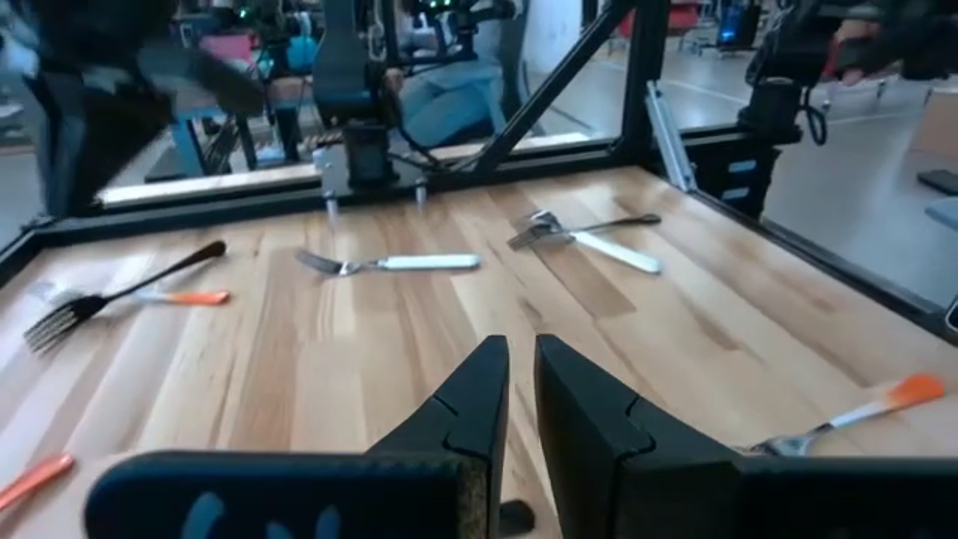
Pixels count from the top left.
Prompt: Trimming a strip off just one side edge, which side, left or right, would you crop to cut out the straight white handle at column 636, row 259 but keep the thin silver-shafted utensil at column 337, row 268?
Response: Right.

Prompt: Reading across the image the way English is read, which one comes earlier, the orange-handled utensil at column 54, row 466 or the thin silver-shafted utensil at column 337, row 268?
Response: The orange-handled utensil.

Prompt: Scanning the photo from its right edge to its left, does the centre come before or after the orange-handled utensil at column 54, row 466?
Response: Before.

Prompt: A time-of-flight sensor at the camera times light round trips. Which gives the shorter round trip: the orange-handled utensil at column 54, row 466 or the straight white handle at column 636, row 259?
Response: The orange-handled utensil.

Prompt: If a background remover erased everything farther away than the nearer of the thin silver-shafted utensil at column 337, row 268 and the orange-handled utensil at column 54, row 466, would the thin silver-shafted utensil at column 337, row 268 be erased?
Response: Yes.

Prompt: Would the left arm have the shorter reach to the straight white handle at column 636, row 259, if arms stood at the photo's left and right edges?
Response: No.

